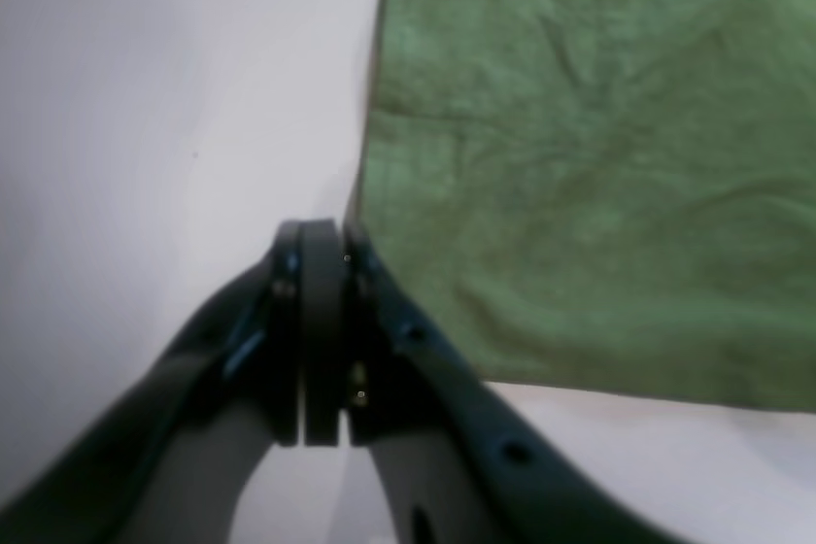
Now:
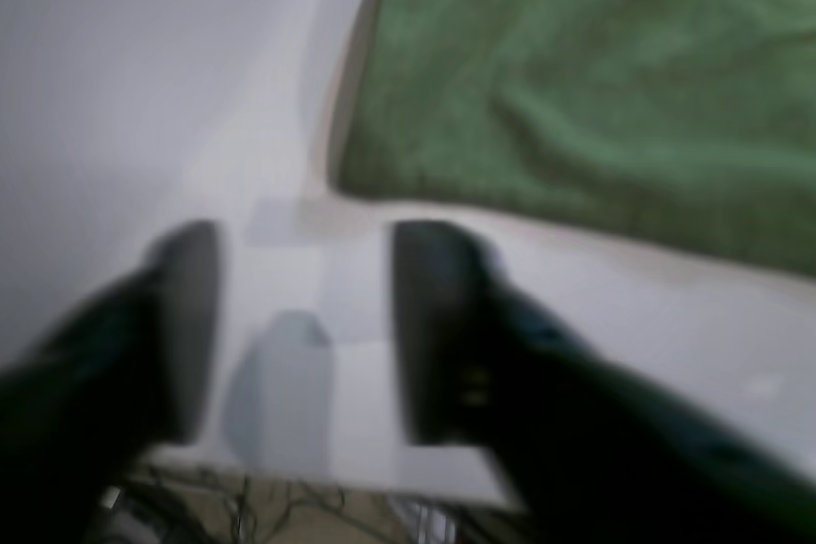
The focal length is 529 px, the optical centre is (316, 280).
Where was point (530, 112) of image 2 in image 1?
[486, 295]
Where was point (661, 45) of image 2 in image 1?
[594, 223]
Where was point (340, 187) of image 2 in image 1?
hidden
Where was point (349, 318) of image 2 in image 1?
[353, 479]
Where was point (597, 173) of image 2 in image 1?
[546, 341]
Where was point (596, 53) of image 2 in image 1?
[539, 239]
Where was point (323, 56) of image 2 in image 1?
hidden
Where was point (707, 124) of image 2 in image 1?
[640, 287]
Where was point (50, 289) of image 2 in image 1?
hidden
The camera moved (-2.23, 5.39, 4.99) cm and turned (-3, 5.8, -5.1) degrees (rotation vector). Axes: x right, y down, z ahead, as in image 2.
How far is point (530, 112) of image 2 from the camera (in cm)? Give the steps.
Match in image 1: (486, 295)
Lens distortion: small
Without the rotation = (486, 295) rotated by (3, -5.8, 5.1) degrees = (428, 280)
Shift in y = 280 - 112 = 168 px
Pixels from centre = 280 - 280 = 0 px
Depth = (focal length × move down - pixels from centre × move ahead) / shift = (529 × 5.39 - 0 × 4.99) / 168 = (2851.31 - 0) / 168 = 2851.31 / 168 = 17.0 cm
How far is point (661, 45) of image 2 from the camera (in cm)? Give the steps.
Match in image 1: (594, 223)
Lens distortion: small
Without the rotation = (594, 223) rotated by (3, -5.8, 5.1) degrees = (535, 220)
Shift in y = 220 - 45 = 175 px
Pixels from centre = 220 - 280 = -60 px
Depth = (focal length × move down - pixels from centre × move ahead) / shift = (529 × 5.39 - (-60) × 4.99) / 175 = (2851.31 - (-299.4)) / 175 = 3150.71 / 175 = 18.0 cm
